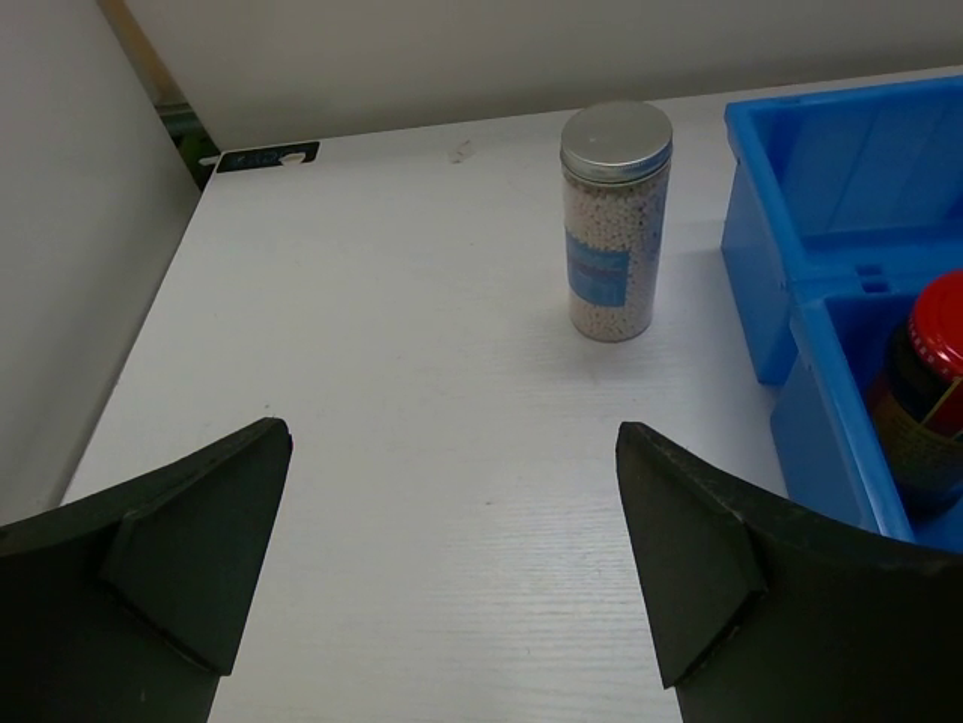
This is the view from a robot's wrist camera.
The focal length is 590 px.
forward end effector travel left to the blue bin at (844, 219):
0.271 metres
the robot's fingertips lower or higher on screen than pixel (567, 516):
higher
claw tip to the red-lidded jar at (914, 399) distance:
0.212 metres
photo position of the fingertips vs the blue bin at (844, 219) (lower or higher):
lower
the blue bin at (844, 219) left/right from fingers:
0.274 metres right
